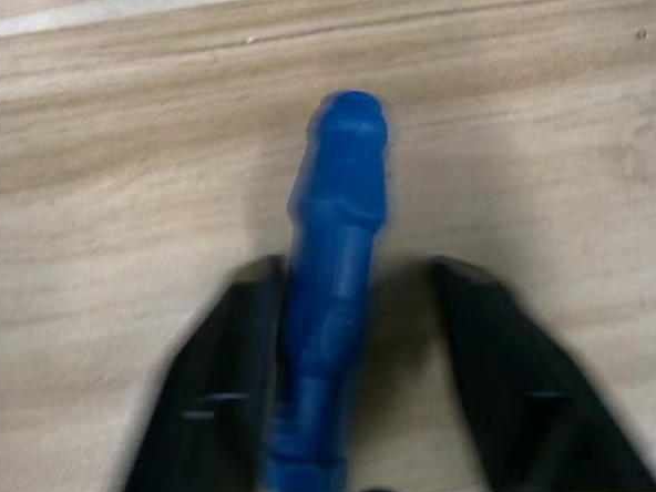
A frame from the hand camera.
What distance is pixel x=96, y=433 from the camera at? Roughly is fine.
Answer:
About 0.10 m.
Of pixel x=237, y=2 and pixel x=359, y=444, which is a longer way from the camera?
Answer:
The more distant is pixel x=237, y=2.
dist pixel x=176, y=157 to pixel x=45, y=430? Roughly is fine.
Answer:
About 0.08 m.
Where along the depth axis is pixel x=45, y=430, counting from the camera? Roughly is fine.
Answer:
I'd estimate 0.10 m.
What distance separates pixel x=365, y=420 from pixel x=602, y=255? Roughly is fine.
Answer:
Just about 0.07 m.
